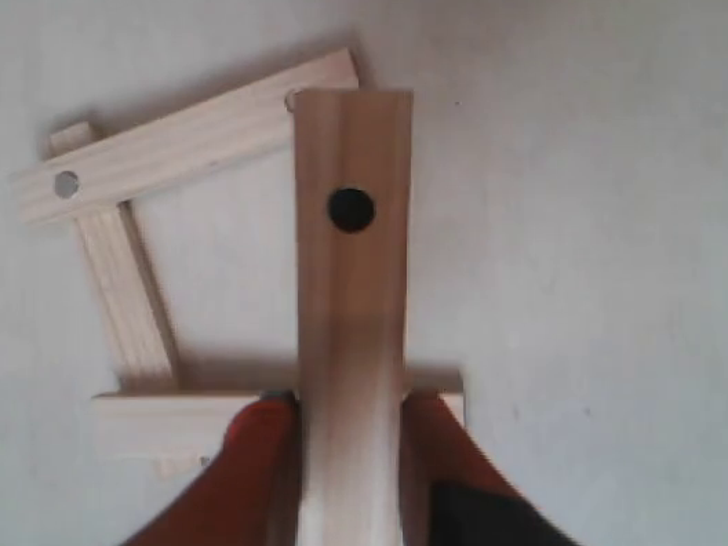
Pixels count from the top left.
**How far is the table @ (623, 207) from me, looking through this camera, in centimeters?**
18.0

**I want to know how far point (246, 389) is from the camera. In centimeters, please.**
21.1

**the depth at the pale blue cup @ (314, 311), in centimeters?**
Not found

